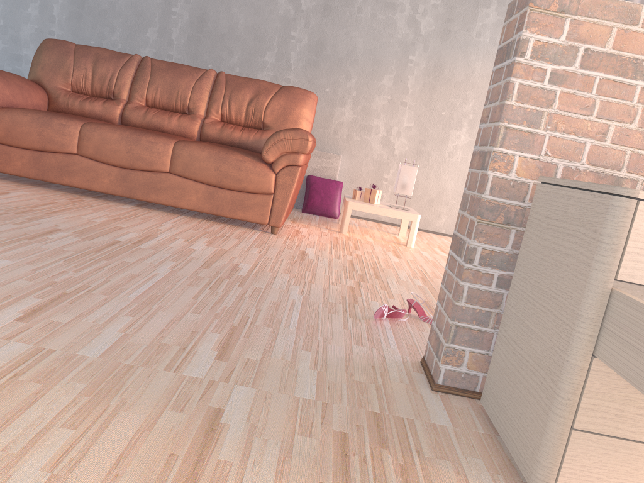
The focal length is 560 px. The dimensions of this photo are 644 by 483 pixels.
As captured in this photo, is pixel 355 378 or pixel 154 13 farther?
pixel 154 13

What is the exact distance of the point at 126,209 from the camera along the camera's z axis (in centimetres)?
325

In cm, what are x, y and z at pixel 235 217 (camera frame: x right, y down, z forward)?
(-52, -15, 337)

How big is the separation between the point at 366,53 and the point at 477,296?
12.6 ft

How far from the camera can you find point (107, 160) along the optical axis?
130 inches

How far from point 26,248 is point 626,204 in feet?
6.43

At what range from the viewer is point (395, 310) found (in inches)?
82.2

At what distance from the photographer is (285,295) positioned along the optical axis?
213cm

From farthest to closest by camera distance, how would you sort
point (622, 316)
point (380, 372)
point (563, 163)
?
point (380, 372)
point (563, 163)
point (622, 316)

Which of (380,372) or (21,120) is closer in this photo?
(380,372)

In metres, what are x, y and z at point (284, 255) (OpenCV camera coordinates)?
(-0.19, 0.07, 2.87)

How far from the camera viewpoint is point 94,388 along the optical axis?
45.6 inches

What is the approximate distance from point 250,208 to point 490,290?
211 cm

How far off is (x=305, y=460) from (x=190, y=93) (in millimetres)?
3360

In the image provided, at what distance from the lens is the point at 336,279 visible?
256cm

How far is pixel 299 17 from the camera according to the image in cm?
483

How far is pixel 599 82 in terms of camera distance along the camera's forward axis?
1365 millimetres

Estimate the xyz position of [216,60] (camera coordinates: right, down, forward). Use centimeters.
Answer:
(-93, -159, 490)

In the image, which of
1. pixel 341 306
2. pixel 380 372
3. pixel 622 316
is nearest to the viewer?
pixel 622 316

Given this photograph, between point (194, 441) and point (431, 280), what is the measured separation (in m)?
2.11

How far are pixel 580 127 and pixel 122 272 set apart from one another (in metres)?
1.55

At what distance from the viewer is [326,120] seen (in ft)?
16.3

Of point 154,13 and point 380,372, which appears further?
point 154,13
